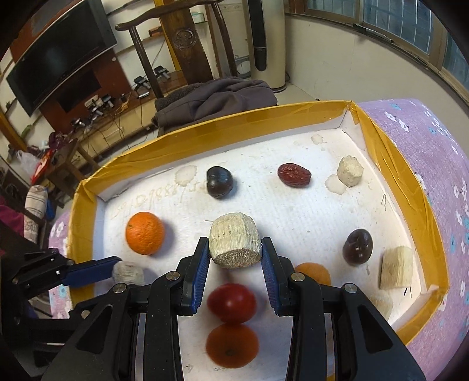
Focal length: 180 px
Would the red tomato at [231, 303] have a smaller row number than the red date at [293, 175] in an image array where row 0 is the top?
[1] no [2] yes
1
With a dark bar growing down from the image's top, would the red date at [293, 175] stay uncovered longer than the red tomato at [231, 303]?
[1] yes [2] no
2
